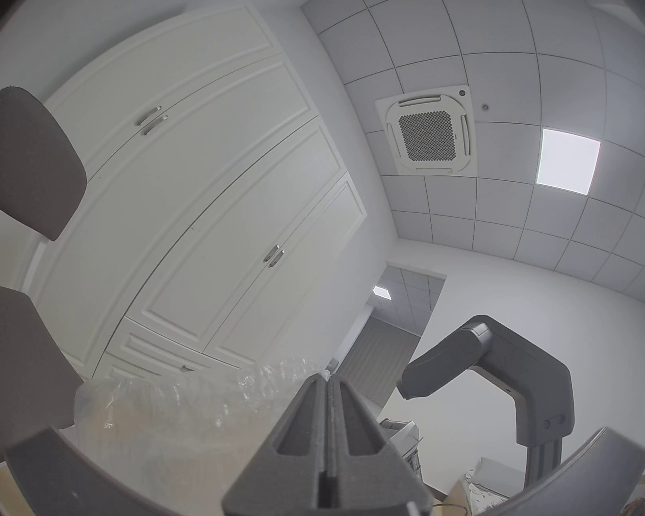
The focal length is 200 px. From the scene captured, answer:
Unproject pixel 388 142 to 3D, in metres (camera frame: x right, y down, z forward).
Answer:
(0.715, -1.263, 1.988)

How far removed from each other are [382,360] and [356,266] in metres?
5.162

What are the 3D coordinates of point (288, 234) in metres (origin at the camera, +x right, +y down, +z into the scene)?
(-0.178, -0.124, 1.049)

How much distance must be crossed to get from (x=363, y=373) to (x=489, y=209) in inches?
243.94

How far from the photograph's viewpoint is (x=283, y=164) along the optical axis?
3.062 feet

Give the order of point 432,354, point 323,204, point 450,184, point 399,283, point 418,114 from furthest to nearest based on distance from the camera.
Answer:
point 399,283, point 450,184, point 418,114, point 323,204, point 432,354

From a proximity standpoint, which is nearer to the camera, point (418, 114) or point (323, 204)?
point (323, 204)

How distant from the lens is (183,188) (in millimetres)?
654

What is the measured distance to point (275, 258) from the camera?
1.023m

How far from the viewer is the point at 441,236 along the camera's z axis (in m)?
2.581

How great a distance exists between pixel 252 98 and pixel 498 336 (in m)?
1.099

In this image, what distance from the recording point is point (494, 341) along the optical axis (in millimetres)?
156

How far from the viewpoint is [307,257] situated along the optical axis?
117.6cm

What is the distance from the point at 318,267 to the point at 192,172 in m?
0.853

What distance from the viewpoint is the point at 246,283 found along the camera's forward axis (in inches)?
36.63

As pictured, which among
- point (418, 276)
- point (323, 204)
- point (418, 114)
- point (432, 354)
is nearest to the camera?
point (432, 354)

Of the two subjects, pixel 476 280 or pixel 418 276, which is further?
pixel 418 276

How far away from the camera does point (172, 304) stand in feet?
2.286

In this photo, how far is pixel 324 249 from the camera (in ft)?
4.141

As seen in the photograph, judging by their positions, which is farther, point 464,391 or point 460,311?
point 460,311

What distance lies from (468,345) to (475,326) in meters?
0.027

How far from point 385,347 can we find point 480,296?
16.593ft

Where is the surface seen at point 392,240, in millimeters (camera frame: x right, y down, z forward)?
(1086, -283, 3032)
